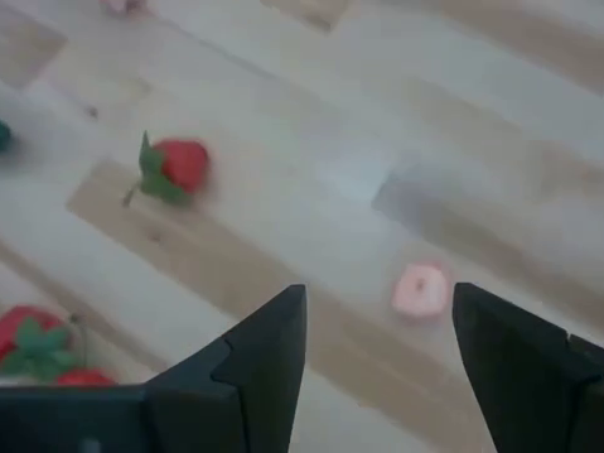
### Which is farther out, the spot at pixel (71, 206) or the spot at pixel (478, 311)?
The spot at pixel (71, 206).

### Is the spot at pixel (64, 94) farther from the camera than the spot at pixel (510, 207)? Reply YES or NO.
YES.

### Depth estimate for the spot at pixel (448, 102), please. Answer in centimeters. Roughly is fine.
24 centimetres.

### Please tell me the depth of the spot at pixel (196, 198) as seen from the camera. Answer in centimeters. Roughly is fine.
24 centimetres.

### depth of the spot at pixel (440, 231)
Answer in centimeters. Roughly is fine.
22 centimetres.

